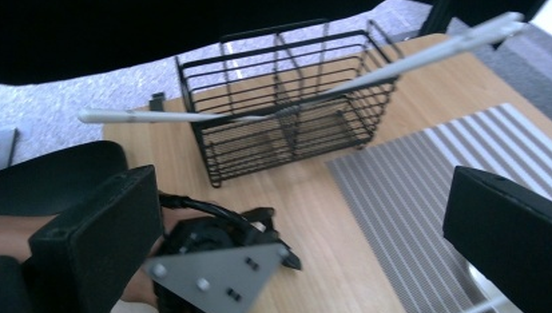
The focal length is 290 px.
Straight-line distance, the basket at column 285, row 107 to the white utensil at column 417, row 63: 11.8cm.
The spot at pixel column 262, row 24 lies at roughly 122.4cm from the camera.
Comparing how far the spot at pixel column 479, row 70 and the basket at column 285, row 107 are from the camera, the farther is the spot at pixel column 479, row 70.
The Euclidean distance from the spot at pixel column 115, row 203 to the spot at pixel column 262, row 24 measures 129.2cm.
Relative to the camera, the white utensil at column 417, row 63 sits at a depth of 24.7cm.
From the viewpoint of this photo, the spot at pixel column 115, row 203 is 6.3cm away.
